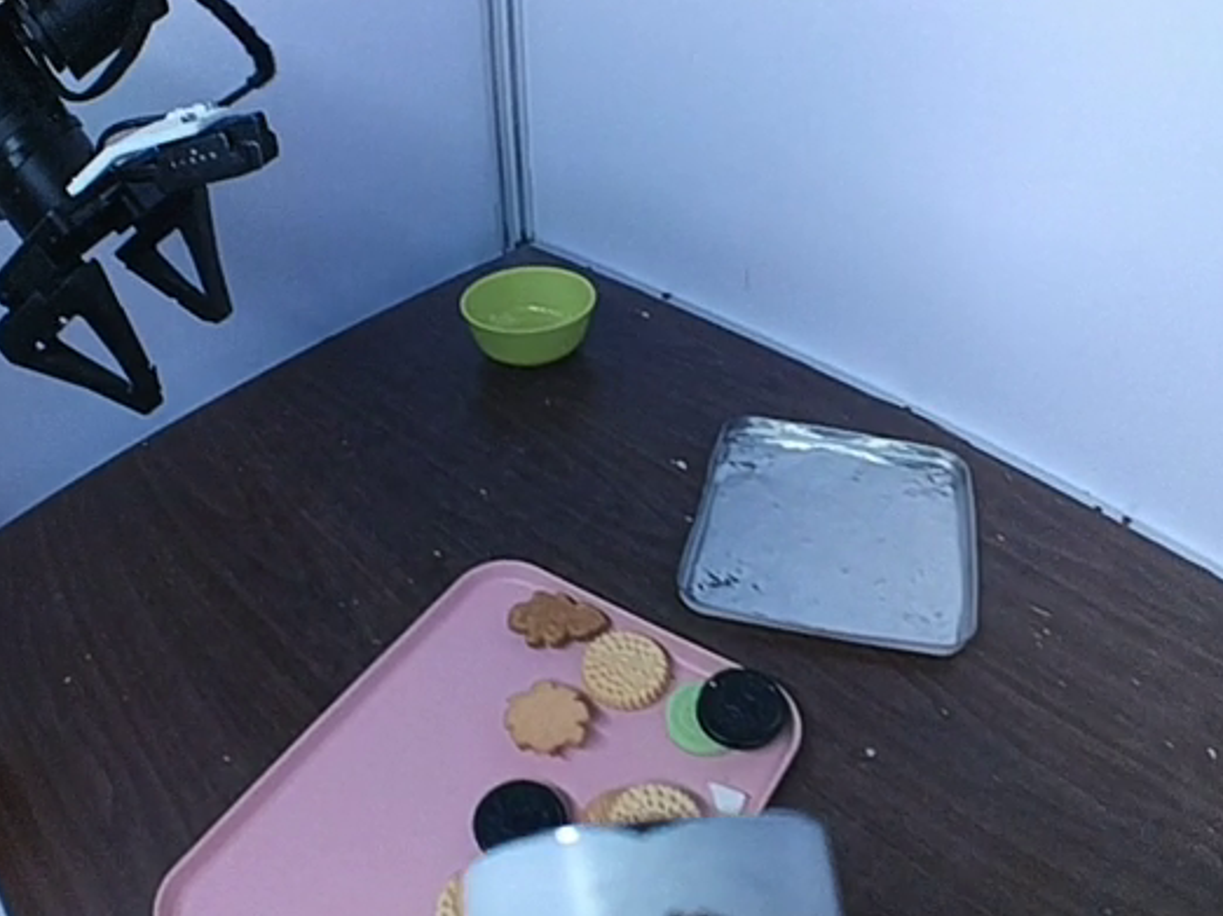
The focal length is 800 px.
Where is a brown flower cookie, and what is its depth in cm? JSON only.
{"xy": [547, 720], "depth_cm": 39.5}
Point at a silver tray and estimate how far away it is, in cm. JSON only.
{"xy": [832, 532], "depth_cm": 51.9}
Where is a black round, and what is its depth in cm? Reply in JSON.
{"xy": [739, 708], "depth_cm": 39.4}
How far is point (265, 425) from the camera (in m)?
0.599
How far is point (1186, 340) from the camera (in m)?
0.462
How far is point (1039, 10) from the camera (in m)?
0.421
